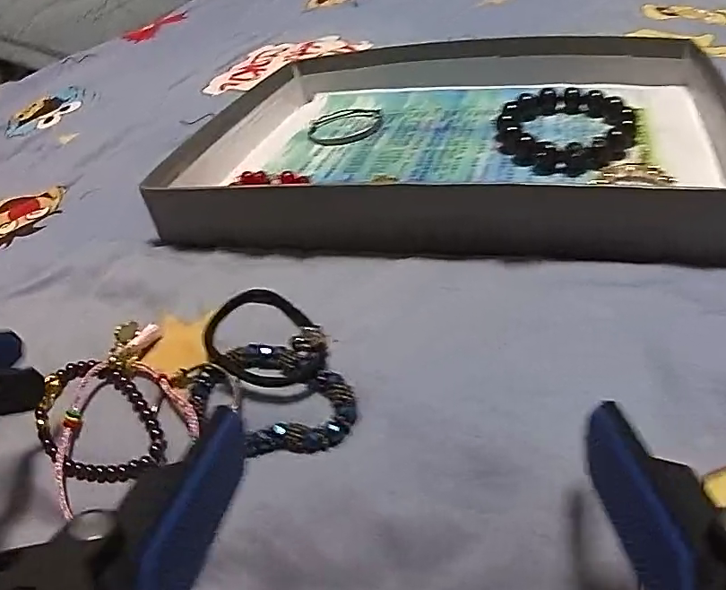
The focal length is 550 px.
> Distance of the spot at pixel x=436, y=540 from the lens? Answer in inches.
Approximately 5.4 in.
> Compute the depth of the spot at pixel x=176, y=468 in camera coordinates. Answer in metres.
The depth is 0.092 m.
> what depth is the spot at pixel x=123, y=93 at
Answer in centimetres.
53.1 cm, roughly.
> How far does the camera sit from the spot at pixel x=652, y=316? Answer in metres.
The spot at pixel x=652, y=316 sits about 0.162 m away.
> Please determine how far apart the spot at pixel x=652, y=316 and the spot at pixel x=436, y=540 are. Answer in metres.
Around 0.098 m.
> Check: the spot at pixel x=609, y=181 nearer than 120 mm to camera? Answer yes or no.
No.
